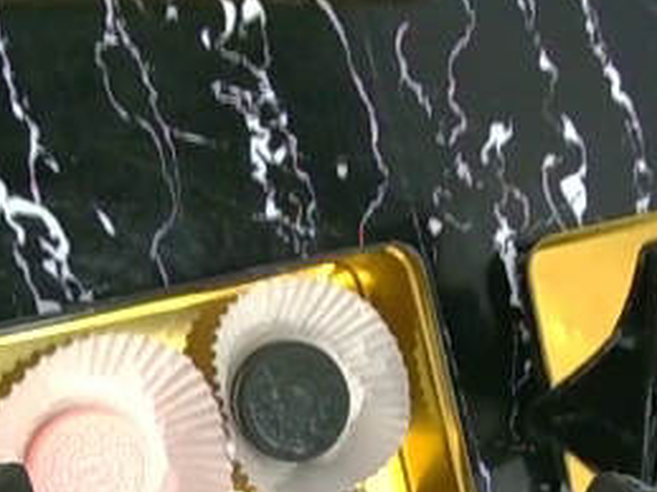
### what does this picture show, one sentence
Two embossed round cookies, one pink and one black, in white paper cups inside a gold container on a black marbled surface.

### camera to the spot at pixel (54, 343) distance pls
12.9 inches

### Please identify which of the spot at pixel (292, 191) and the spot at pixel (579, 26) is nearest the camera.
The spot at pixel (292, 191)

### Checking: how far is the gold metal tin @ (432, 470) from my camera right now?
15.1 inches

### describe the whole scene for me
A gold container with rounded corners sits on a black marble-patterned surface with white veins. Inside it are two white fluted paper cups, one holding a pink round cookie and the other a dark one. Another gold item is partly visible at the right edge, with a black shape in front of it.

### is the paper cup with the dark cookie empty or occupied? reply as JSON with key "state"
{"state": "occupied"}

